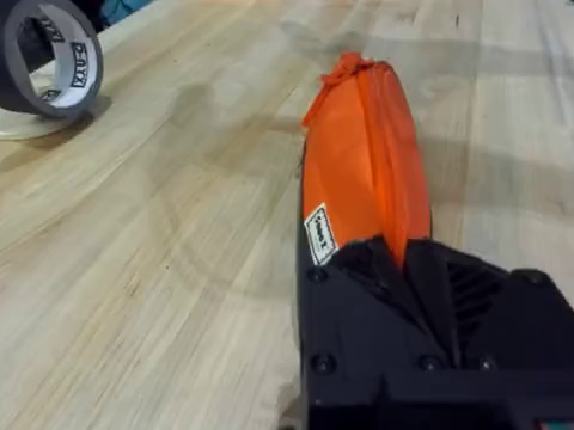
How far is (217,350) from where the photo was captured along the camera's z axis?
24.4 centimetres

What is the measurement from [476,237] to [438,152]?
10.4 centimetres

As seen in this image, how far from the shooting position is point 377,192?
0.714ft

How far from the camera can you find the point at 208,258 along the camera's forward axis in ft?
0.957

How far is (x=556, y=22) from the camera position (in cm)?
62.8

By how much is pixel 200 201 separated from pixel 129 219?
0.052 m

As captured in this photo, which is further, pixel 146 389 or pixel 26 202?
pixel 26 202

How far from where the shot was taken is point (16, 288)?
0.886ft

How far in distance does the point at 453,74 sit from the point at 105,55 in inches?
15.71

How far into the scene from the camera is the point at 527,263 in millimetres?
298

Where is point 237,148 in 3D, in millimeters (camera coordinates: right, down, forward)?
(-43, -58, 383)

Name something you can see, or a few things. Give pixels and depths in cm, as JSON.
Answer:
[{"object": "table", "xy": [129, 288], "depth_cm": 27.2}, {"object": "bag", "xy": [366, 155], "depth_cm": 23.2}]

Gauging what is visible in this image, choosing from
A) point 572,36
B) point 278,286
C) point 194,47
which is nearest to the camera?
point 278,286

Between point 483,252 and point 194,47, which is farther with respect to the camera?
point 194,47

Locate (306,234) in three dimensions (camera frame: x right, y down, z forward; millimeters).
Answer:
(12, 12, 267)

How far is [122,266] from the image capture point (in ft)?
0.934

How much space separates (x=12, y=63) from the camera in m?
0.319

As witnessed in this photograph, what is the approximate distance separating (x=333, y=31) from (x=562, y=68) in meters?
0.285
